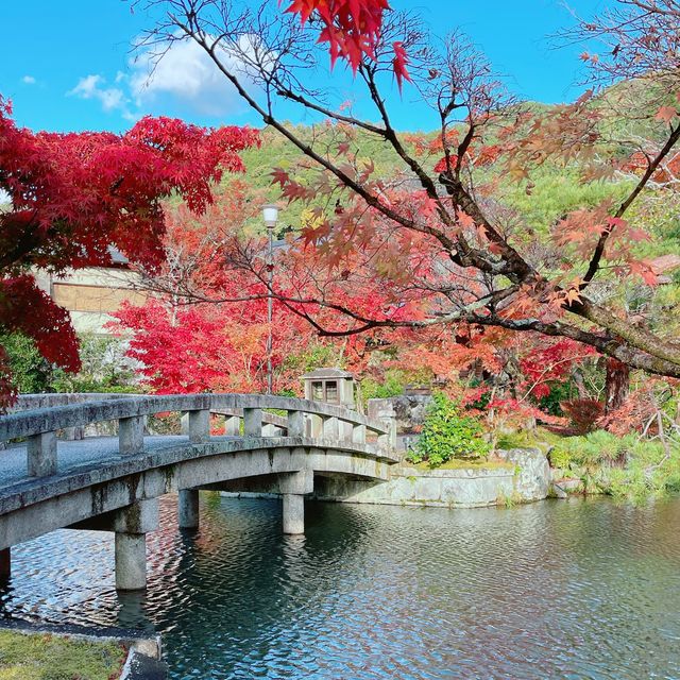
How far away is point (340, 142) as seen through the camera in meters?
4.38

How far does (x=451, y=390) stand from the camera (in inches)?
635

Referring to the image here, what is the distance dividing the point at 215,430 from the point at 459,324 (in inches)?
492

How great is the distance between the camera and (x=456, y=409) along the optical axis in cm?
1592

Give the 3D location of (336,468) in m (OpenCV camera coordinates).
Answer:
(-0.07, 2.44, 14.18)

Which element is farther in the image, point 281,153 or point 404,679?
point 281,153

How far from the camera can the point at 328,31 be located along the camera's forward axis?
2.86m

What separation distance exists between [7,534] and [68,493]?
3.07ft

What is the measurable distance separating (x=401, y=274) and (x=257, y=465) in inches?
309

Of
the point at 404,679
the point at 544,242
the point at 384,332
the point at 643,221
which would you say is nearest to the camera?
the point at 544,242

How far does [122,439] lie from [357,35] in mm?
6619

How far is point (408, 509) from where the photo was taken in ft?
49.7

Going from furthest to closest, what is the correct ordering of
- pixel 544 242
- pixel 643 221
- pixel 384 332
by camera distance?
pixel 384 332, pixel 643 221, pixel 544 242

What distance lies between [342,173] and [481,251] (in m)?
1.21

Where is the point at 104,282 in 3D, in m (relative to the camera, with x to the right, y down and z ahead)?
(-8.49, -2.09, 26.86)

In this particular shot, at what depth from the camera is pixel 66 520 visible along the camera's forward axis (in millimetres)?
7461

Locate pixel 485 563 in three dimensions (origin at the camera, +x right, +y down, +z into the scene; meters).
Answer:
(2.13, 3.29, 10.95)

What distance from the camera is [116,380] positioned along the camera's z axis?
23.1 m

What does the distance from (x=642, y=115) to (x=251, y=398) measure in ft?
23.9

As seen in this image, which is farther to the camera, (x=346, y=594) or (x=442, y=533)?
(x=442, y=533)

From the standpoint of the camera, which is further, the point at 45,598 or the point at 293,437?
the point at 293,437

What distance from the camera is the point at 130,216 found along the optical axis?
8391mm

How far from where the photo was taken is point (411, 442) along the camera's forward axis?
16484mm
